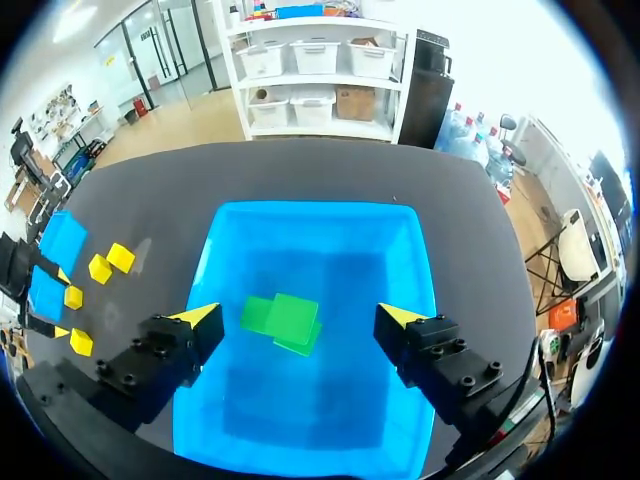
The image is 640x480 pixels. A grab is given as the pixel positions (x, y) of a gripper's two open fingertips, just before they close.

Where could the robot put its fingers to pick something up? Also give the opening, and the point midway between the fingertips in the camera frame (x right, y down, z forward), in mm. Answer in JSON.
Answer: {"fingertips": [[276, 344], [286, 292]], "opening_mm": 50, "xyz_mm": [-23, 76, 178]}

